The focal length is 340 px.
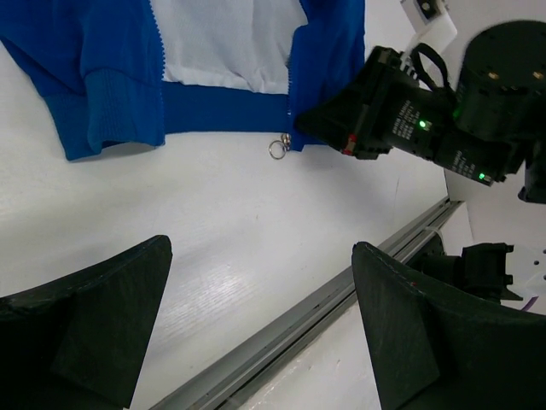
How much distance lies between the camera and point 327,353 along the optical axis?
39.9 centimetres

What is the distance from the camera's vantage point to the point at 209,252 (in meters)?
0.30

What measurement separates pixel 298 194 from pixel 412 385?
1.027 ft

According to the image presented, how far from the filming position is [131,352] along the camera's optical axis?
0.11 m

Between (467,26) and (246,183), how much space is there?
666mm

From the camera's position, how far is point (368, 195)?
0.50 metres

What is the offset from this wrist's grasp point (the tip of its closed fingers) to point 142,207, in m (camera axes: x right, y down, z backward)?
(-0.096, -0.017, -0.113)

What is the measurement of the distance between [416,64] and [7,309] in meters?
0.33

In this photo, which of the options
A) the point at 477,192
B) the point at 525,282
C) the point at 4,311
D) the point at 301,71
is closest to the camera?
the point at 4,311

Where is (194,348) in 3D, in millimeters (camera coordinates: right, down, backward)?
(-67, 120, -286)

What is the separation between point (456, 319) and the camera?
0.06 m

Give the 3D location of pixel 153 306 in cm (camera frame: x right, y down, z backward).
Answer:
(-4.7, 3.9, -13.2)

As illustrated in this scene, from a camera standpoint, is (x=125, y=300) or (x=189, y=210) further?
(x=189, y=210)

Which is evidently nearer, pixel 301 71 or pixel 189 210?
pixel 189 210

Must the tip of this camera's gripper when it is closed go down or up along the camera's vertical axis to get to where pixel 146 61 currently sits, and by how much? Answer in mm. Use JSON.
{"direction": "up", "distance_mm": 122}

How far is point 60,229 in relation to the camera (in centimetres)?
22.2

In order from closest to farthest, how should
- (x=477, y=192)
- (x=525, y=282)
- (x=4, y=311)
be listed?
(x=4, y=311), (x=525, y=282), (x=477, y=192)

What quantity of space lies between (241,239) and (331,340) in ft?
0.60

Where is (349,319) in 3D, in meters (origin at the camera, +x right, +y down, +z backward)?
(0.099, 0.144, -0.434)

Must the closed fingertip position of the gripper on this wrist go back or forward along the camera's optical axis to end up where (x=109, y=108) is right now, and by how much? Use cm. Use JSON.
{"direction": "forward", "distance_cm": 6.9}

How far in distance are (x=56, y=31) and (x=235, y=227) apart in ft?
0.66

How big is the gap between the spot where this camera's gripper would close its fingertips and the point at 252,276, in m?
0.19

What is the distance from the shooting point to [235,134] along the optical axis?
33.3 cm

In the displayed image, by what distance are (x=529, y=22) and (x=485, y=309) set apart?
9.13 inches

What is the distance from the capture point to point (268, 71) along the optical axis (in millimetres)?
354

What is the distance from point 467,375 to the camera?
0.206 ft

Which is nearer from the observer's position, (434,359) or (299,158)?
(434,359)
